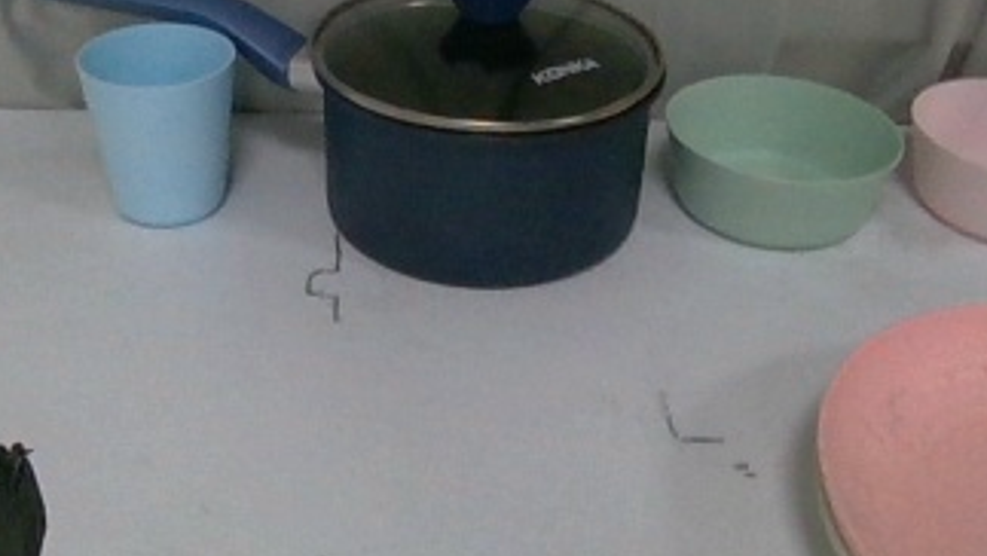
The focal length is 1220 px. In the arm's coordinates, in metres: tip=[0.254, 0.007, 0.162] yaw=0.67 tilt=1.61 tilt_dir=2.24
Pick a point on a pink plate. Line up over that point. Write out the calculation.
Pink plate: at (945, 413)
Spot straight below the gripper: below the image
Offset right in the image ≈ 0.215 m
Offset up in the image ≈ 0.303 m
Image right, in the arm's axes = (cos(yaw), sin(yaw)) = (cos(0.67), sin(0.67)) = (0.784, 0.621)
Image up, in the arm's axes = (-sin(yaw), cos(yaw)) = (-0.621, 0.784)
Move = offset right · image right + offset up · image up = 0.215 · (0.784, 0.621) + 0.303 · (-0.621, 0.784) = (-0.020, 0.371) m
Target = tip + move = (0.254, 0.007) + (-0.020, 0.371) = (0.234, 0.378) m
Length of the move = √((-0.020)² + 0.371²) = 0.372 m
Already lined up (within 0.02 m)? 0.372 ≥ 0.02, so no
